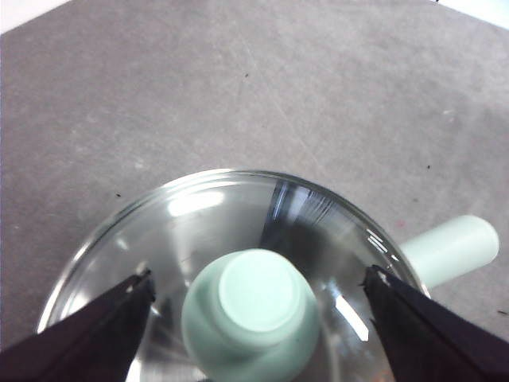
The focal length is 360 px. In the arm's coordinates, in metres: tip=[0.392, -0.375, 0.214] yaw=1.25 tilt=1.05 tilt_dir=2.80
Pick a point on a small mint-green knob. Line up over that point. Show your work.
Small mint-green knob: at (254, 311)
Going straight down, the gripper lands at: (263, 278)
Gap right in the image ≈ -0.003 m
Gap up in the image ≈ -0.014 m
Image right, in the arm's axes = (cos(yaw), sin(yaw)) = (cos(1.25), sin(1.25)) = (0.315, 0.949)
Image up, in the arm's axes = (-sin(yaw), cos(yaw)) = (-0.949, 0.315)
Move = gap right · image right + gap up · image up = -0.003 · (0.315, 0.949) + (-0.014) · (-0.949, 0.315) = (0.012, -0.007) m
New position = tip + move = (0.392, -0.375) + (0.012, -0.007) = (0.404, -0.382) m
Length of the move = √(0.012² + (-0.007)²) = 0.014 m
Already lined up (within 0.02 m)? 0.014 < 0.02, so yes
